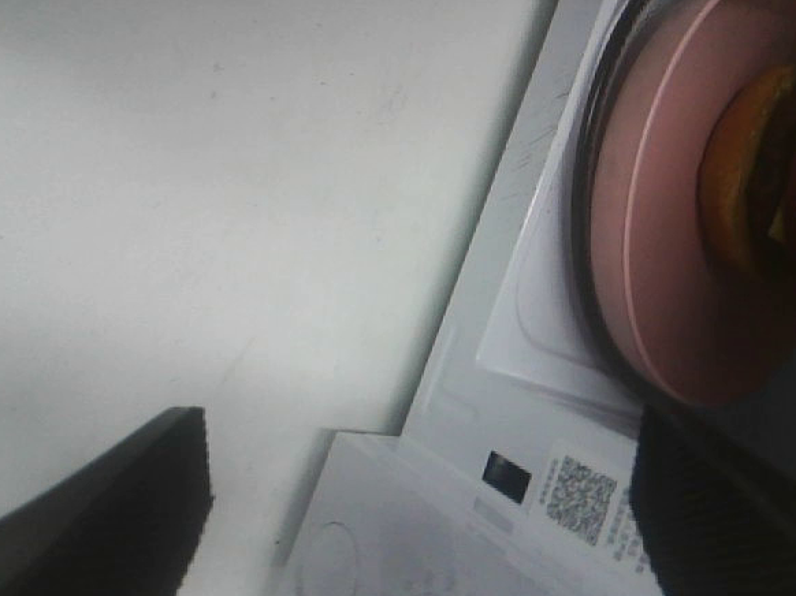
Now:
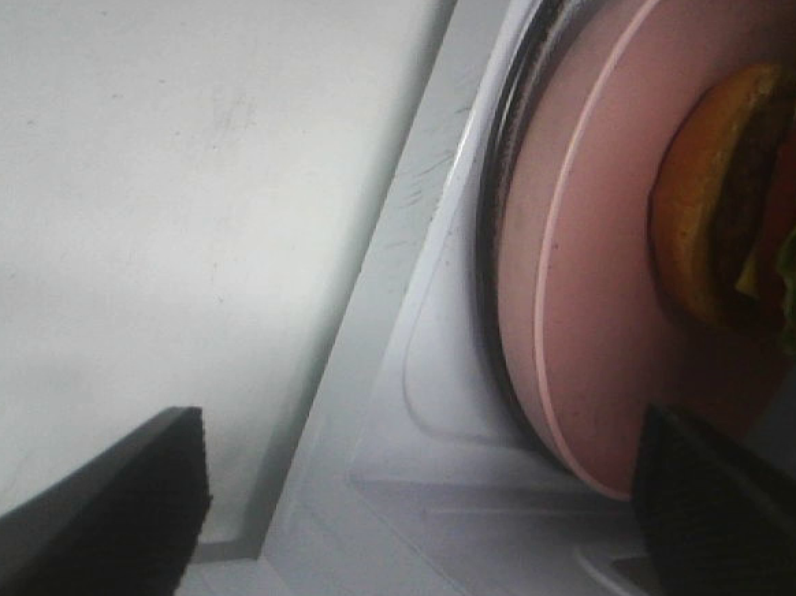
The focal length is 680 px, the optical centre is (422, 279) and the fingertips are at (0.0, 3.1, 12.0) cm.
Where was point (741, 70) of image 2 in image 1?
[768, 71]
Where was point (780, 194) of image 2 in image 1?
out of view
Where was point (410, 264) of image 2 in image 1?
[524, 208]
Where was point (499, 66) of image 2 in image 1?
[589, 64]
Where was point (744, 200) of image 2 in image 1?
[773, 165]
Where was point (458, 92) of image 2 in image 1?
[557, 83]
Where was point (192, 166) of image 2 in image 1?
[367, 137]
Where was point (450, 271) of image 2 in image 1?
[551, 217]
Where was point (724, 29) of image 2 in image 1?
[754, 39]
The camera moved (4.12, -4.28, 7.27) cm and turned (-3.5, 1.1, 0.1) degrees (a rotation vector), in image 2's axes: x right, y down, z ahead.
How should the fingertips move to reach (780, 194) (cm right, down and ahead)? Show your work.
Same point in image 1: out of view, so can't triangulate
Depth ≈ 22.6 cm
Right of the camera ≈ 11.7 cm
Down from the camera ≈ -2.8 cm
Offset = (right, down, depth) - fingertips = (11.7, -2.8, 22.6) - (0.0, 3.1, 12.0) = (11.7, -5.9, 10.6) cm
Between the fingers? no
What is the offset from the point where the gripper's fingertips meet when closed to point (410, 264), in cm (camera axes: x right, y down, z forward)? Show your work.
Same point in image 1: (524, 208)
Lens distortion: small
Without the rotation = (524, 208) rotated by (3.5, -1.1, -0.1) degrees = (511, 166)
Disparity in x = 511 - 410 = 101 px
Pixels from centre = 511 - 422 = 89 px
Depth = (focal length · move right - pixels from centre · move ahead) / disparity = (680 · 4.12 - 89 · 7.27) / 101 = (2801.6 - 647.03) / 101 = 2154.57 / 101 = 21.3 cm
Right of the camera = (x - centre x) · depth / focal length = (410 - 422) · 21.3 / 680 = -0.4 cm
Down from the camera = (y - centre y) · depth / focal length = (264 - 279) · 21.3 / 680 = -0.5 cm
Offset = (right, down, depth) - fingertips = (-0.4, -0.5, 21.3) - (0.0, 3.1, 12.0) = (-0.4, -3.6, 9.3) cm
Between the fingers? no
